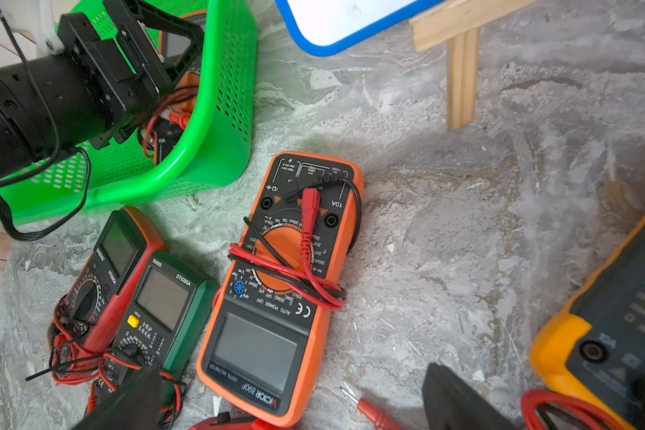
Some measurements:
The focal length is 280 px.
Would the basket located at column 208, row 158 be left of centre in a horizontally flipped copy of this image?
a) yes
b) no
Answer: b)
To get the basket located at column 208, row 158 centred in the shot as soon as possible, should the camera turn right or left?
a) right
b) left
Answer: b)
